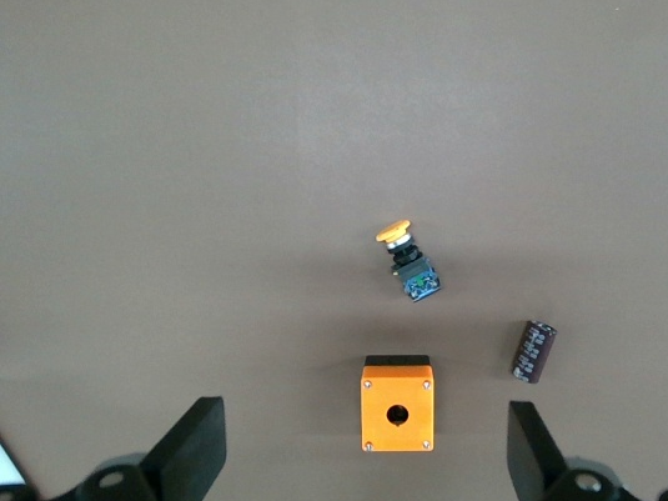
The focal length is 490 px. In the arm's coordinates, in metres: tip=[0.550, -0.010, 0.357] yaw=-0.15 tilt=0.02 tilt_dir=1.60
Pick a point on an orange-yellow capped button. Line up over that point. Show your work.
Orange-yellow capped button: pixel (410, 260)
Where the gripper would land: (391, 261)
Error right in the picture ≈ 0.021 m
Error up in the picture ≈ 0.004 m
Picture right, in the arm's axes = (cos(yaw), sin(yaw)) = (cos(-0.15), sin(-0.15)) = (0.989, -0.149)
Picture up, in the arm's axes = (-sin(yaw), cos(yaw)) = (0.149, 0.989)
Move = error right × picture right + error up × picture up = 0.021 × (0.989, -0.149) + 0.004 × (0.149, 0.989) = (0.021, 0.001) m
Target = tip + move = (0.550, -0.010) + (0.021, 0.001) = (0.571, -0.009) m
Distance to move = √(0.021² + 0.001²) = 0.021 m
Already lined up (within 0.02 m)? 0.021 ≥ 0.02, so no
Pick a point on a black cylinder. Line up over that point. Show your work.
Black cylinder: pixel (533, 350)
Where the gripper would land: (391, 261)
Error right in the picture ≈ 0.150 m
Error up in the picture ≈ -0.094 m
Picture right, in the arm's axes = (cos(yaw), sin(yaw)) = (cos(-0.15), sin(-0.15)) = (0.989, -0.149)
Picture up, in the arm's axes = (-sin(yaw), cos(yaw)) = (0.149, 0.989)
Move = error right × picture right + error up × picture up = 0.150 × (0.989, -0.149) + (-0.094) × (0.149, 0.989) = (0.134, -0.115) m
Target = tip + move = (0.550, -0.010) + (0.134, -0.115) = (0.684, -0.125) m
Distance to move = √(0.134² + (-0.115)²) = 0.177 m
Already lined up (within 0.02 m)? 0.177 ≥ 0.02, so no
